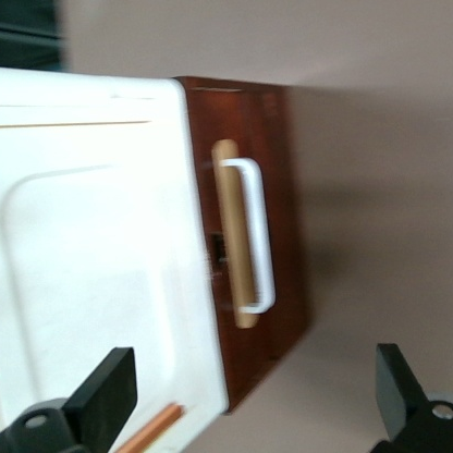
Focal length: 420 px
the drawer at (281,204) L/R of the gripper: right
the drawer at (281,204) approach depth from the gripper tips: 39 cm
